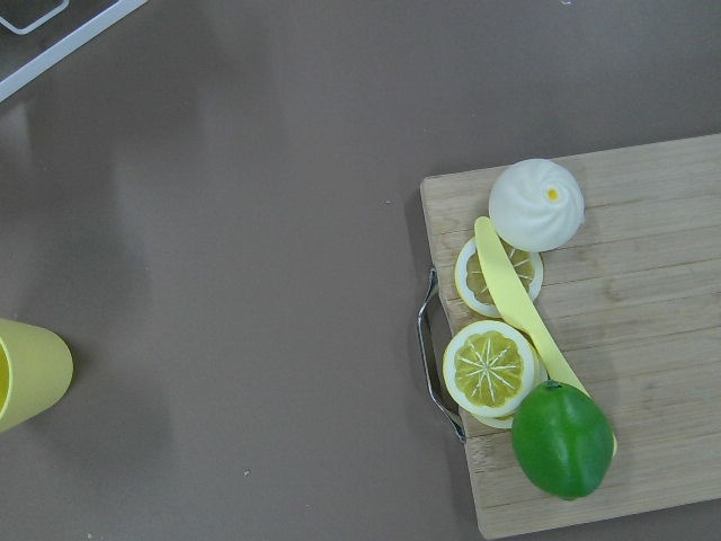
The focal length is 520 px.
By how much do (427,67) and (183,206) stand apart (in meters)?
0.203

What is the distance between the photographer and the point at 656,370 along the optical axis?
345 mm

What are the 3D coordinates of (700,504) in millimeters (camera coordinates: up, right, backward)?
(-154, 226, -347)

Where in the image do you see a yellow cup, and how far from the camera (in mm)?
(28, 373), 294 mm

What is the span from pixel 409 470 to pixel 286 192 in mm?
208

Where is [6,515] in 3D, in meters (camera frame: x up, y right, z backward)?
(-0.160, -0.234, -0.343)

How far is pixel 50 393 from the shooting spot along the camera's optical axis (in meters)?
0.325

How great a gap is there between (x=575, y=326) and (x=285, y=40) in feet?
0.944

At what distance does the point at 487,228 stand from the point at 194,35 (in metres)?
0.254

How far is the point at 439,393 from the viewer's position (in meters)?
0.354

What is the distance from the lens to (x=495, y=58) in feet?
1.261

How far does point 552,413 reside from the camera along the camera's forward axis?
29.4cm

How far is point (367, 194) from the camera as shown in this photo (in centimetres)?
37.1

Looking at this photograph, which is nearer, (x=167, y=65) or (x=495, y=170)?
(x=495, y=170)

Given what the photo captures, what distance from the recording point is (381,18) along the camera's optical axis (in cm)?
38.7

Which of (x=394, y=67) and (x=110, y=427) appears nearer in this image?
(x=110, y=427)

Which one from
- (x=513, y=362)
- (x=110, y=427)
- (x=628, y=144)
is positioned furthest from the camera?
(x=628, y=144)

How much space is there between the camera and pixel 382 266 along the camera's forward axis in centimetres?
36.5
